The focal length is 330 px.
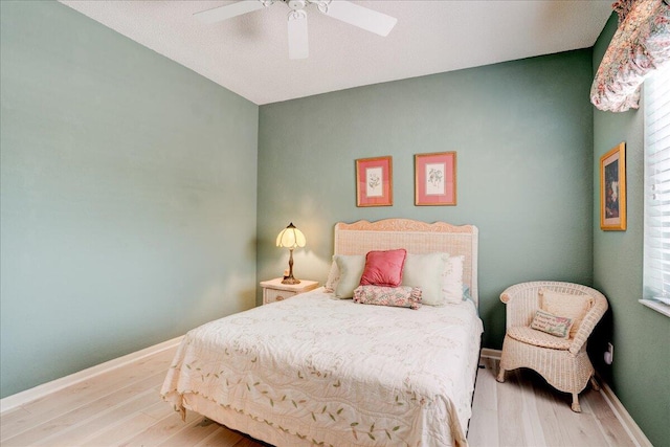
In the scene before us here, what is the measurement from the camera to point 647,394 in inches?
72.5

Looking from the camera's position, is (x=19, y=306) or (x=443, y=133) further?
(x=443, y=133)

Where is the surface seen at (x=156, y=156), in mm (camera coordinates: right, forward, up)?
(-1684, 3156, 632)

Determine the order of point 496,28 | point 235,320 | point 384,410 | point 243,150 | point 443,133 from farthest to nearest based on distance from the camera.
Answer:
1. point 243,150
2. point 443,133
3. point 496,28
4. point 235,320
5. point 384,410

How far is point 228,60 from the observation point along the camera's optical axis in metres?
3.25

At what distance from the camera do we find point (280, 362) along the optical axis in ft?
5.49

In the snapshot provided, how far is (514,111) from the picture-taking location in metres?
3.13

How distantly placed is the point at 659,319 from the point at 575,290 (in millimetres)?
1034

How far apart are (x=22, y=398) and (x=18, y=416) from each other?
6.9 inches

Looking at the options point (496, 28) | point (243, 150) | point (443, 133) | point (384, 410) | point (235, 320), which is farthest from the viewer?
point (243, 150)

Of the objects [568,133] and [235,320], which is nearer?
[235,320]

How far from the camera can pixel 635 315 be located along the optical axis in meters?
2.02

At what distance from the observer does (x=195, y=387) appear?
6.29 ft

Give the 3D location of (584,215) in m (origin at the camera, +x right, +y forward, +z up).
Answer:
(2.15, 2.88, 0.07)

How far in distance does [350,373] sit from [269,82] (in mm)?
3263

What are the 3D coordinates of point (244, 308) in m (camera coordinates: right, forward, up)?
(-1.15, 4.25, -1.08)

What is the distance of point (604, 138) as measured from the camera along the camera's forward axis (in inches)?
102

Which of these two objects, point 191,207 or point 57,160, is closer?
point 57,160

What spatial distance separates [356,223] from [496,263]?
4.83ft

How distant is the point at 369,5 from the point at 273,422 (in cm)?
270

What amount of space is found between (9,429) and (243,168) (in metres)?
3.05

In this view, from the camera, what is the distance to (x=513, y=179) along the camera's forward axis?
3115mm

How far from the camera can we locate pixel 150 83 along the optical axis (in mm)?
3098
